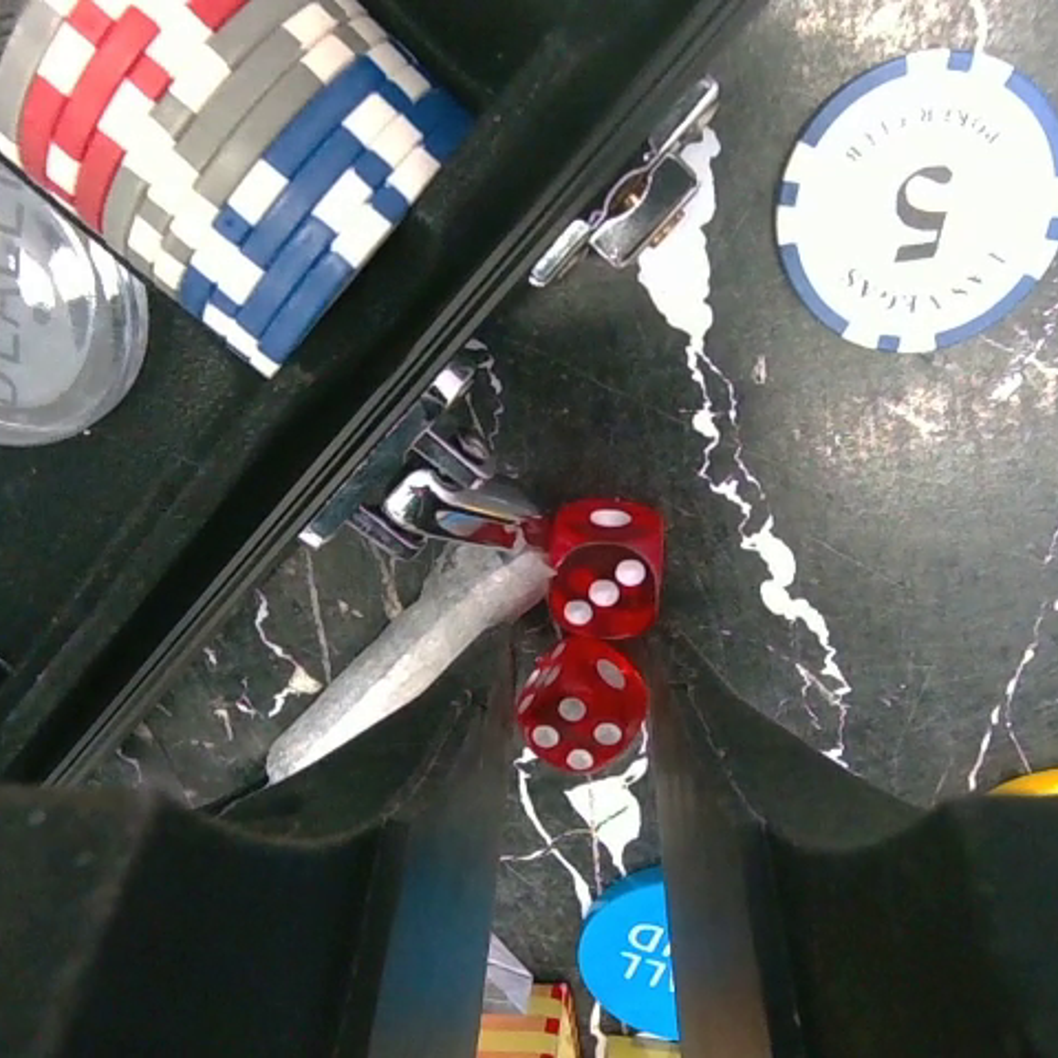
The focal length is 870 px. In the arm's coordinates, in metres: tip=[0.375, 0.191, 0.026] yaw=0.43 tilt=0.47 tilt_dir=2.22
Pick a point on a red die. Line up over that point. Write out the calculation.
Red die: pixel (605, 541)
Where the gripper would land: (581, 652)
Offset right in the image ≈ 0.005 m
Offset up in the image ≈ 0.024 m
Image right, in the arm's axes = (cos(yaw), sin(yaw)) = (cos(0.43), sin(0.43)) = (0.909, 0.417)
Image up, in the arm's axes = (-sin(yaw), cos(yaw)) = (-0.417, 0.909)
Move = offset right × image right + offset up × image up = 0.005 × (0.909, 0.417) + 0.024 × (-0.417, 0.909) = (-0.005, 0.024) m
Goal = tip + move = (0.375, 0.191) + (-0.005, 0.024) = (0.370, 0.215) m
Length of the move = √((-0.005)² + 0.024²) = 0.025 m
Lined up before the move (within 0.02 m)? 0.025 ≥ 0.02, so no
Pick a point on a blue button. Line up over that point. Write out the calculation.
Blue button: pixel (624, 942)
Where the gripper would land: (581, 652)
Offset right in the image ≈ 0.008 m
Offset up in the image ≈ -0.075 m
Image right, in the arm's axes = (cos(yaw), sin(yaw)) = (cos(0.43), sin(0.43)) = (0.909, 0.417)
Image up, in the arm's axes = (-sin(yaw), cos(yaw)) = (-0.417, 0.909)
Move = offset right × image right + offset up × image up = 0.008 × (0.909, 0.417) + (-0.075) × (-0.417, 0.909) = (0.039, -0.065) m
Goal = tip + move = (0.375, 0.191) + (0.039, -0.065) = (0.414, 0.126) m
Length of the move = √(0.039² + (-0.065)²) = 0.076 m
Lined up before the move (within 0.02 m)? 0.076 ≥ 0.02, so no
